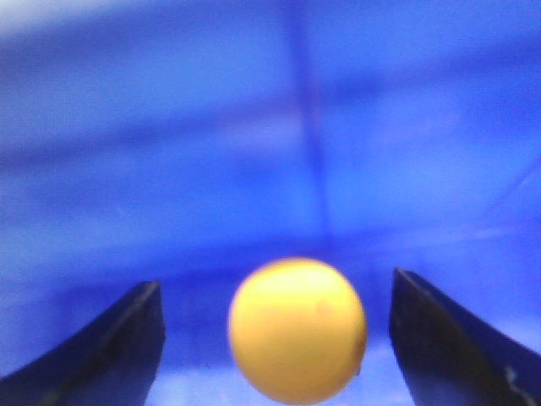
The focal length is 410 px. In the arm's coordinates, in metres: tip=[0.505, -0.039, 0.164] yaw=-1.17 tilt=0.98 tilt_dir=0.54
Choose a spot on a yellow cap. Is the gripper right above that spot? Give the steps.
Yellow cap: pixel (297, 331)
Spot straight below the gripper: (276, 307)
Error right in the picture ≈ 0.007 m
Error up in the picture ≈ -0.009 m
Picture right, in the arm's axes = (cos(yaw), sin(yaw)) = (cos(-1.17), sin(-1.17)) = (0.390, -0.921)
Picture up, in the arm's axes = (-sin(yaw), cos(yaw)) = (0.921, 0.390)
Move = error right * picture right + error up * picture up = 0.007 * (0.390, -0.921) + (-0.009) * (0.921, 0.390) = (-0.006, -0.010) m
Target = tip + move = (0.505, -0.039) + (-0.006, -0.010) = (0.499, -0.049) m
Distance to move = sqrt((-0.006)^2 + (-0.010)^2) = 0.012 m
Lined up (within 0.02 m)? 0.012 < 0.02, so yes
